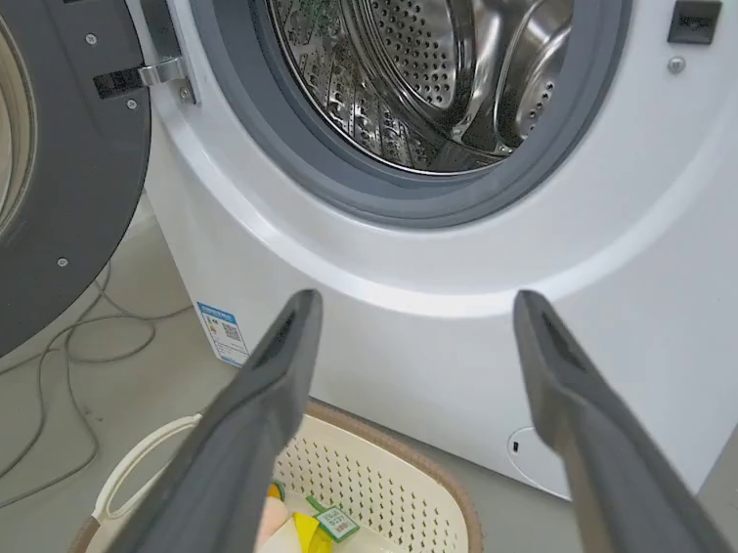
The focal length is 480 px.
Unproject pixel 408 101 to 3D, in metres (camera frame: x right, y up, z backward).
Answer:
(0.061, 0.268, -0.728)

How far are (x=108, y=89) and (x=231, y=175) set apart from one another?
0.414ft

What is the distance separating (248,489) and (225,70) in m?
0.43

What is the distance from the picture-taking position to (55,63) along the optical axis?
393 millimetres

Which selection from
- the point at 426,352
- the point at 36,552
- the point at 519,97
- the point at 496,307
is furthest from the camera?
the point at 519,97

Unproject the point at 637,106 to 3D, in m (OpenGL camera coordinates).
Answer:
(0.160, 0.102, -0.273)

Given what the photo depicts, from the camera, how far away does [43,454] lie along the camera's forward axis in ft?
2.20

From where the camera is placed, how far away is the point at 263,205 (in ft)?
1.64

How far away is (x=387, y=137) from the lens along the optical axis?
0.69 metres

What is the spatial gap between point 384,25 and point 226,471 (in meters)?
0.75

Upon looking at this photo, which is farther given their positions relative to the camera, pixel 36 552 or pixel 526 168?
pixel 36 552

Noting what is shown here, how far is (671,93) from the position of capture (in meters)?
0.26

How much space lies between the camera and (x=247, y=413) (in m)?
0.08

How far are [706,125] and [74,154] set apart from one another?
18.78 inches

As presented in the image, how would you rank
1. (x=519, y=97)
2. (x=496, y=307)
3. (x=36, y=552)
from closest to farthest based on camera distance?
(x=496, y=307)
(x=36, y=552)
(x=519, y=97)

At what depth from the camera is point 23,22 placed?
1.220ft

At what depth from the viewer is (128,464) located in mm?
429

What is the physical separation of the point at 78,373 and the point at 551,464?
721 mm

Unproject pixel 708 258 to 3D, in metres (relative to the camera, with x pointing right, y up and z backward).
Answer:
(0.210, 0.011, -0.279)

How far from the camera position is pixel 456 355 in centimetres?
44.7

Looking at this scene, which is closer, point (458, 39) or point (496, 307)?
point (496, 307)

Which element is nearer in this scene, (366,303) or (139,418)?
(366,303)

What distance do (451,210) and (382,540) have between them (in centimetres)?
35.0
